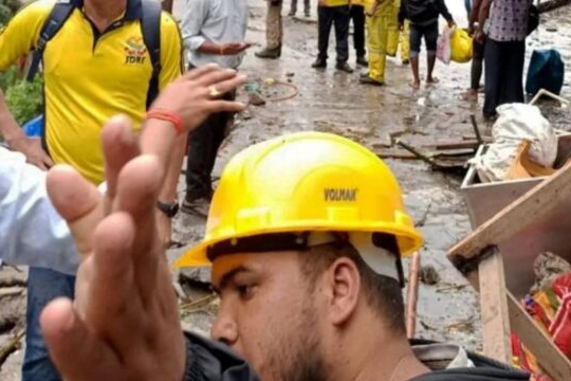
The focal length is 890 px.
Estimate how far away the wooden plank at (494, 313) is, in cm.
298.4
